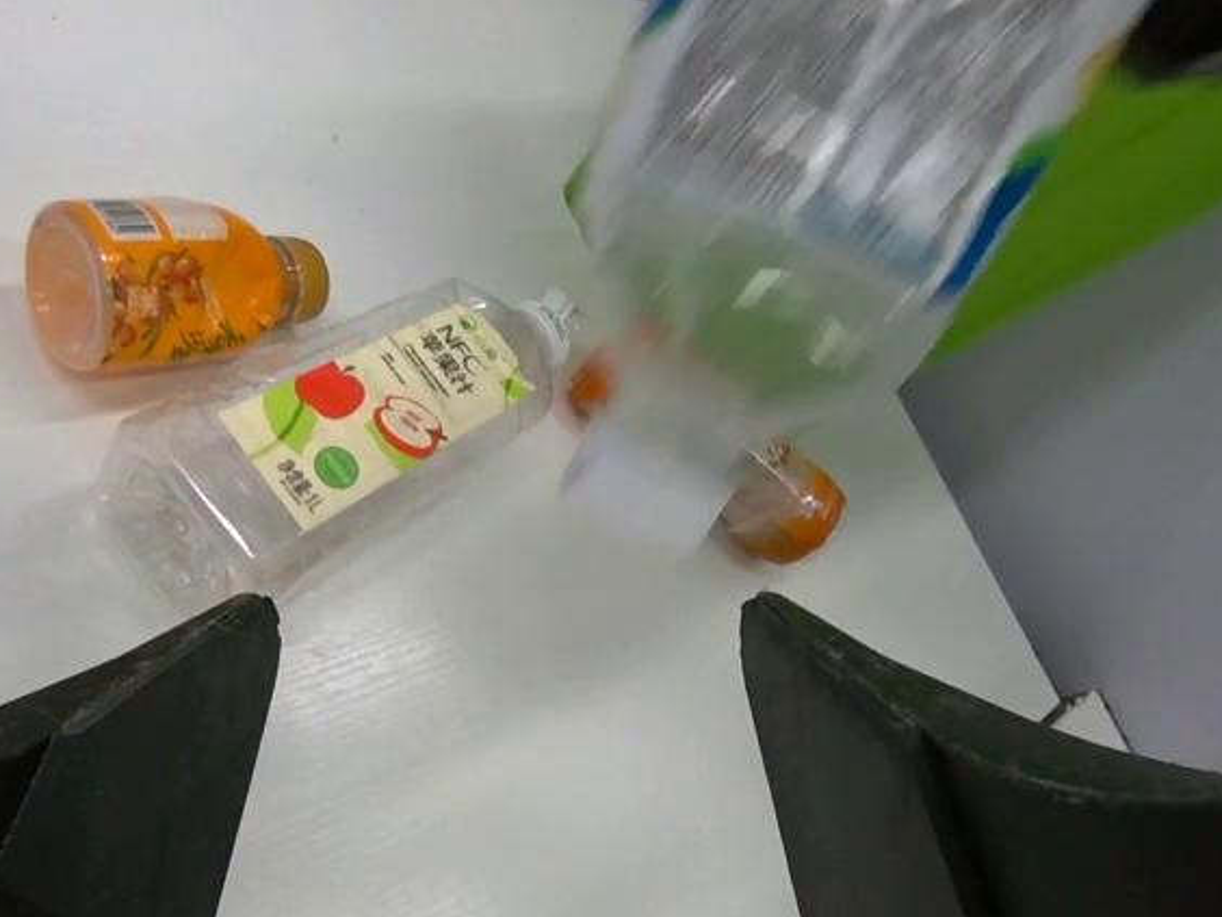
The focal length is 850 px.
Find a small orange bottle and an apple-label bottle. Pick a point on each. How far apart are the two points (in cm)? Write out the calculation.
Small orange bottle: at (172, 276), depth ≈ 31.9 cm
Apple-label bottle: at (310, 438), depth ≈ 30.3 cm
Offset across the image ≈ 8.6 cm
Depth offset = 31.9 - 30.3 = 1.6 cm
Straight-line distance = √(offset across the image² + depth offset²) = √(8.6² + 1.6²) = 8.7 cm
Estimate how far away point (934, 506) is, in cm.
69.1
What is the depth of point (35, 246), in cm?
31.8
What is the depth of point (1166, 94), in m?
0.333
